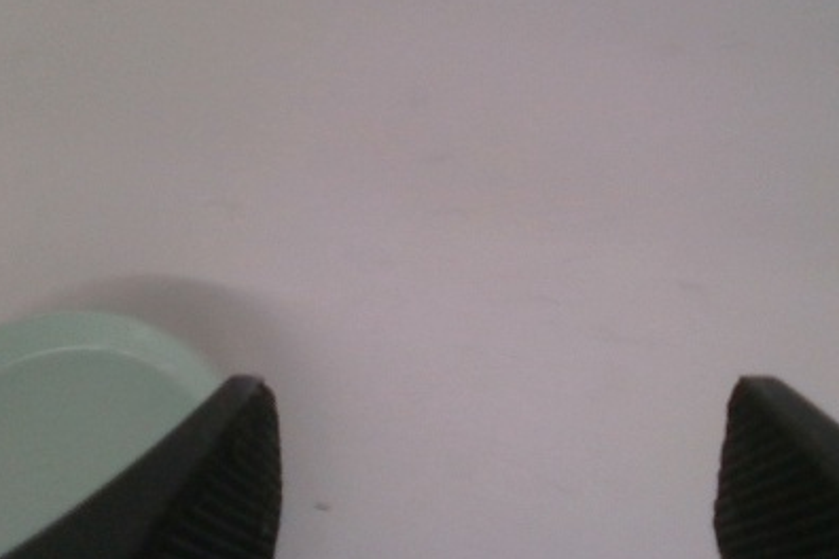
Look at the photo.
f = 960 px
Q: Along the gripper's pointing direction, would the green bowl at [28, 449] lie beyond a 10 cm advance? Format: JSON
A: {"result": true}
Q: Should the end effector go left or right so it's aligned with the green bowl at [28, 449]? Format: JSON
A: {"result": "left"}
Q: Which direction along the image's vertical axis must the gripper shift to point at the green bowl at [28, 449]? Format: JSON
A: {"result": "down"}
